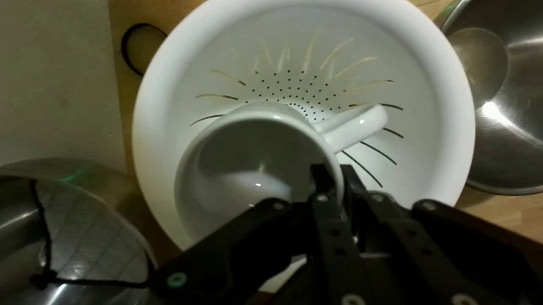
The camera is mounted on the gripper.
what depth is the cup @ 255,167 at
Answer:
0.202 m.
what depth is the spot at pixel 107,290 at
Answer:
0.404 m.
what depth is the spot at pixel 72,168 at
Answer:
0.312 m.
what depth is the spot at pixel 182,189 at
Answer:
0.162 m.
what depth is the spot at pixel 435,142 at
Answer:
0.266 m.
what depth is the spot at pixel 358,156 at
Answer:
0.369 m.
